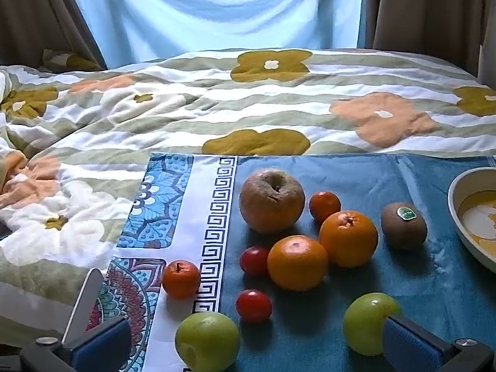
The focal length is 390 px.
Which way along the image's horizontal axis does the brownish apple need to go to meet the kiwi? Reply with left or right. -> right
Is the brownish apple thinner than 3 centimetres in width? True or false? -> false
